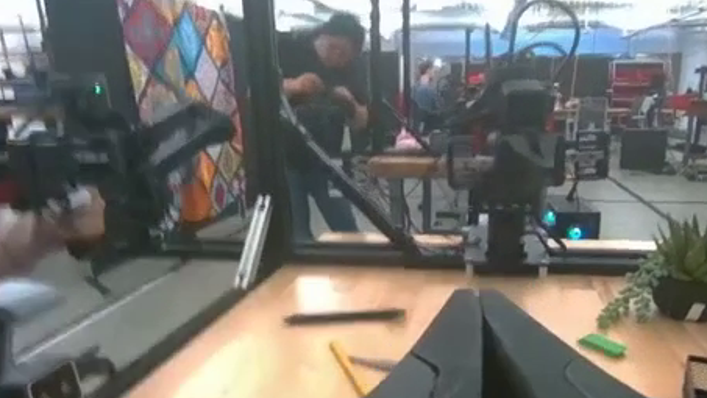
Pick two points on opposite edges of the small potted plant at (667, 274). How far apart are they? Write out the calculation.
True span ~ 9.8 cm
Edges: (663, 232), (671, 316)
Span in pixels = sqrt((671 - 663)**2 + (316 - 232)**2) = 84 px
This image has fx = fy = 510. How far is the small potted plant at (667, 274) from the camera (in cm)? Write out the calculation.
Distance = focal length * true span / span in pixels = 510 * 9.8 / 84 = 59.5 cm
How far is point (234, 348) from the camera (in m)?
0.537
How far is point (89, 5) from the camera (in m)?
2.768
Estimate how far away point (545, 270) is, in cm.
74.3
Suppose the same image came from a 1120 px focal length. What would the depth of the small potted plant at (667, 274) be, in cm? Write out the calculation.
Distance = focal length * true span / span in pixels = 1120 * 9.8 / 84 = 130.7 cm
